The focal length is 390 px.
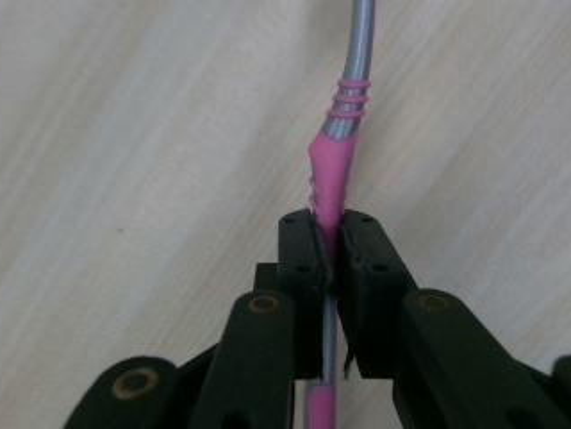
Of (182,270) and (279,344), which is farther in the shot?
(182,270)

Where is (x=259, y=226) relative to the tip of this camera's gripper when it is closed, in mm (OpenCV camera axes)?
(-21, -4, 21)

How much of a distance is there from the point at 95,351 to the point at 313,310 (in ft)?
0.36

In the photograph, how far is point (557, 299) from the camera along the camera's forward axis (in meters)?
0.13

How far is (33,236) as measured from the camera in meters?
0.14

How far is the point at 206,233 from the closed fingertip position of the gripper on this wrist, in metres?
0.05

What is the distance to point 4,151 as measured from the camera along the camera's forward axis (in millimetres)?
139

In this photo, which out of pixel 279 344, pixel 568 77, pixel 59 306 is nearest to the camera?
pixel 279 344

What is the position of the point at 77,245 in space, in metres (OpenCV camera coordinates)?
(-0.075, 0.011, 0.141)

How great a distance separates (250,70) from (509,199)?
0.10m

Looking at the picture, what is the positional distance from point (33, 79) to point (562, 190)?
0.596ft

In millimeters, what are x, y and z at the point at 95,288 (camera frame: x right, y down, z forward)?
(-70, 27, 143)

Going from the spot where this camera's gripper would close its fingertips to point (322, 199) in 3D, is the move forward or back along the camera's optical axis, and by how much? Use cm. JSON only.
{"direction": "back", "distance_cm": 1.8}

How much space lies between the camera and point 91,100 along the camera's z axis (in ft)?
0.44

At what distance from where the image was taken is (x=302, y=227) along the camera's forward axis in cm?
9.3

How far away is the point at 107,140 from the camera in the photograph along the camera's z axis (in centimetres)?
13.5

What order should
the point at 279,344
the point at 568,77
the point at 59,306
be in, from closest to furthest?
the point at 279,344, the point at 568,77, the point at 59,306

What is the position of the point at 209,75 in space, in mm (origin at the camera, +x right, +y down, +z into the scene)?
(-25, -46, 128)

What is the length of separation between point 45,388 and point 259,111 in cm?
13.3

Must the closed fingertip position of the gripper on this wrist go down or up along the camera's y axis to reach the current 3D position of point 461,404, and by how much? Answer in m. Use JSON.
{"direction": "down", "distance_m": 0.018}

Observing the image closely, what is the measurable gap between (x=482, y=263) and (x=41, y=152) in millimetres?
157

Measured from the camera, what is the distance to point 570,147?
12.1 centimetres

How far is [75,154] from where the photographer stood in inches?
5.39

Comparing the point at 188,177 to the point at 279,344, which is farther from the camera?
the point at 188,177

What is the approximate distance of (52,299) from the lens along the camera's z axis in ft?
0.48

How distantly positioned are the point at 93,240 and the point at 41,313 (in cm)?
3.6

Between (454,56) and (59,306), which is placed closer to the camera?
(454,56)
